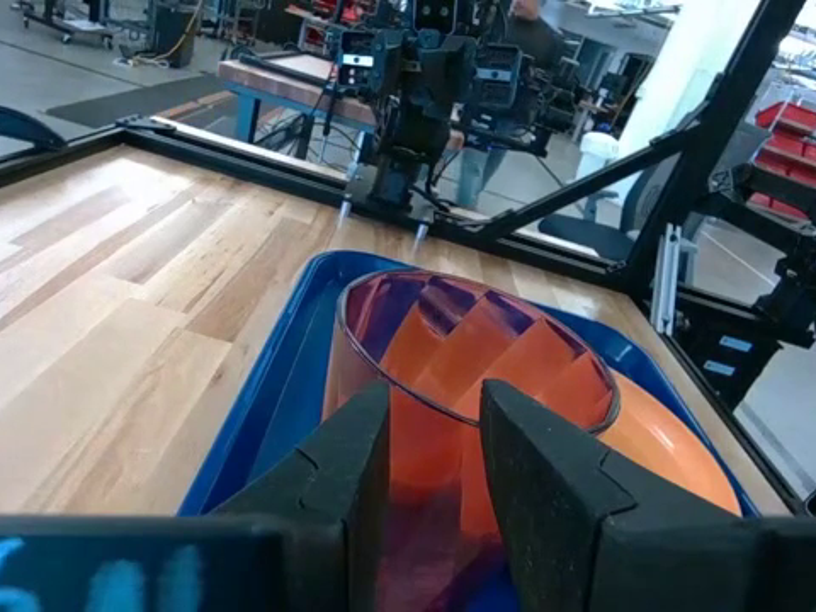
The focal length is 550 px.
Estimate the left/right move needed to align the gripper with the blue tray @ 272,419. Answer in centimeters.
left: 8.8
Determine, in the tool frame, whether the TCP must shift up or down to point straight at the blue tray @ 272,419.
down
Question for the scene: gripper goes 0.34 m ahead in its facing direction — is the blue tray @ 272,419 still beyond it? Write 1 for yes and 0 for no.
0
